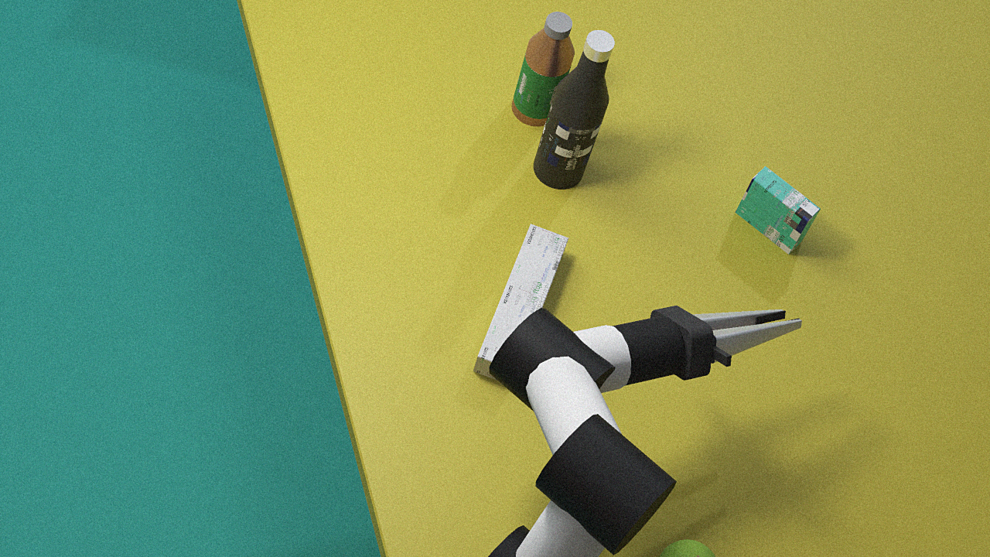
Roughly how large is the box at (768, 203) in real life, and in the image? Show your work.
True span ≈ 8.4 cm
Edge pixels: (748, 188), (806, 232)
Span in the image = √((806 - 748)² + (232 - 188)²) = 73 px
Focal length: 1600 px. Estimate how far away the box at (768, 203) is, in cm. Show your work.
Distance from the camera = focal length · true span / span in the image = 1600 · 8.4 / 73 = 184.1 cm
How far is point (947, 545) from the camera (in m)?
1.702
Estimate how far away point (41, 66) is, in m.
2.929
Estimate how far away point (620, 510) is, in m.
1.327
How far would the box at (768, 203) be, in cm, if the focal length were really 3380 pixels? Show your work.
Distance from the camera = focal length · true span / span in the image = 3380 · 8.4 / 73 = 388.9 cm
